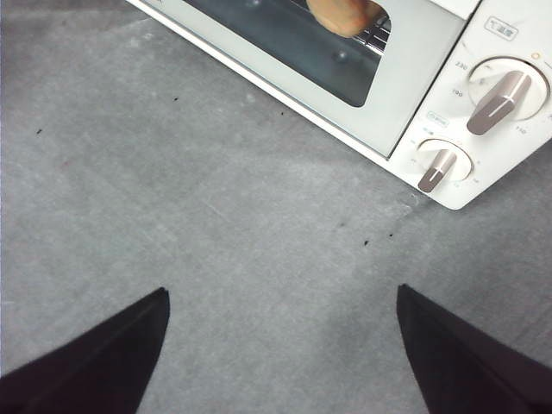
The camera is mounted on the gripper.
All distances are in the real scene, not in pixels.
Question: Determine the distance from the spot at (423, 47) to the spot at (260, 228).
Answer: 18.0 centimeters.

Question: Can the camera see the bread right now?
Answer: Yes.

